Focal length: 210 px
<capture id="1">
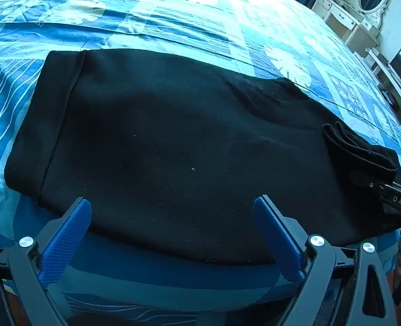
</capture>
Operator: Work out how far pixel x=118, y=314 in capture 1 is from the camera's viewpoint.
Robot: about 6.2 in
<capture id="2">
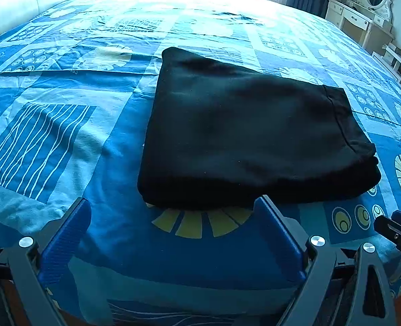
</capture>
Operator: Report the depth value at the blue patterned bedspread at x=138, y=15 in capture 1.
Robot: about 11.4 in
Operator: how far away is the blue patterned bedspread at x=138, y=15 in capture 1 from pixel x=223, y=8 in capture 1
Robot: about 10.5 in
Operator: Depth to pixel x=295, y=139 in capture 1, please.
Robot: about 9.1 in
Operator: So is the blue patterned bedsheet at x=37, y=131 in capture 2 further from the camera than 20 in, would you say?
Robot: nope
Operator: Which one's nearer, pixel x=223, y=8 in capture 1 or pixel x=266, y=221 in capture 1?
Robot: pixel x=266, y=221 in capture 1
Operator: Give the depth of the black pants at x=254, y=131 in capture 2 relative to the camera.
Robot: about 8.3 in
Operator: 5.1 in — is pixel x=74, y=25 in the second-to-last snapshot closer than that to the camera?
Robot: nope
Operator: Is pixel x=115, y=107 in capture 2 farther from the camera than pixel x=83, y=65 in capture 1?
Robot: yep
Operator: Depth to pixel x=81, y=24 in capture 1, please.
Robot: about 9.3 in
